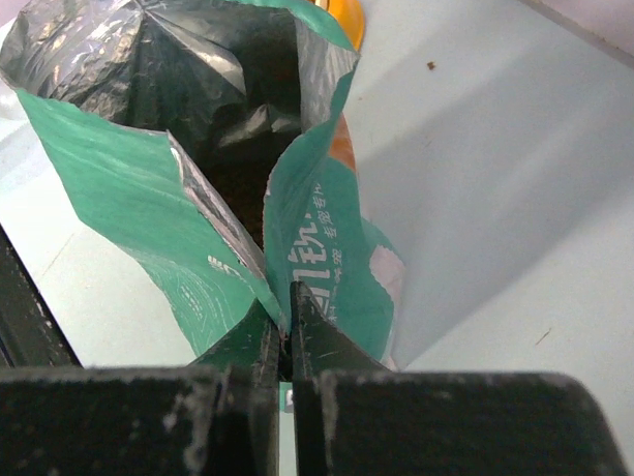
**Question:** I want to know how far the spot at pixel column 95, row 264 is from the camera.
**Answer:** 52.1 cm

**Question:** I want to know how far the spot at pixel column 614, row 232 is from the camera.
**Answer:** 47.8 cm

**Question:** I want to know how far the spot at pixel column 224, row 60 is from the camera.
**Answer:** 17.7 cm

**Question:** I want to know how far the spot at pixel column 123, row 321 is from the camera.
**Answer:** 49.4 cm

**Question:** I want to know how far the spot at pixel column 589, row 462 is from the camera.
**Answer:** 3.1 cm

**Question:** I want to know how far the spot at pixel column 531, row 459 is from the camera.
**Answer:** 3.1 cm

